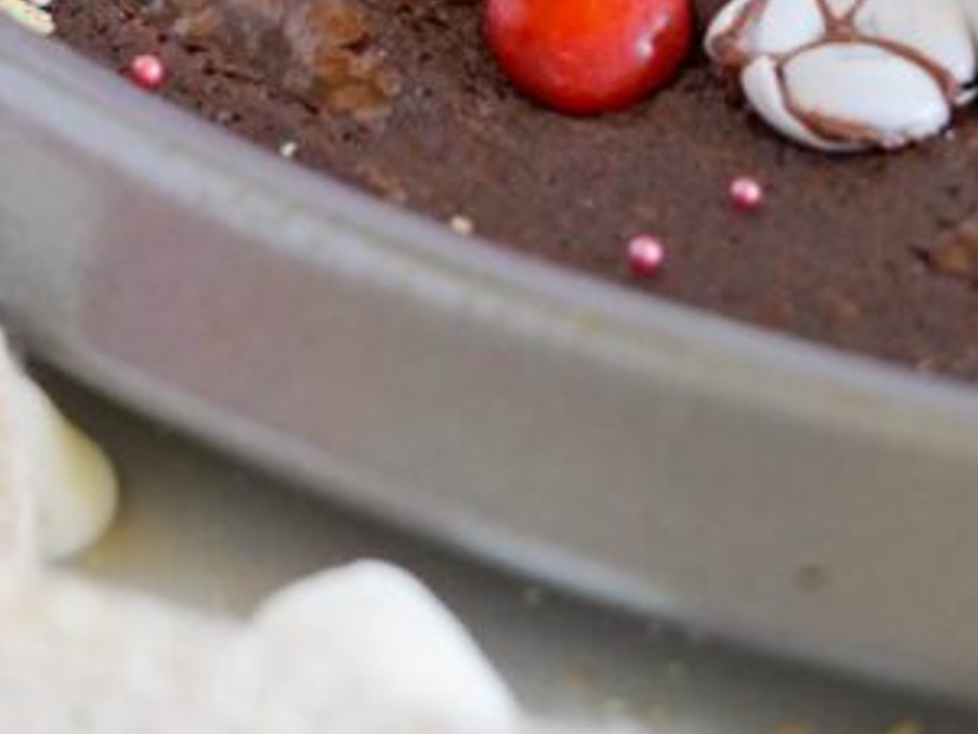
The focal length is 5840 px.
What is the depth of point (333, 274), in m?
0.35
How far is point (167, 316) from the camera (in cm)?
34.9
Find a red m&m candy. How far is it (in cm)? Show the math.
Location: (586, 14)
Endpoints: (489, 4), (690, 30)
Size in pixels = √((690 - 489)² + (30 - 4)²) = 203 px
Actual size ≈ 1.3 cm
Distance = focal length × actual size / size in pixels = 5840 × 1.3 / 203 = 37.4 cm
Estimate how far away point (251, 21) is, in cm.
37.1
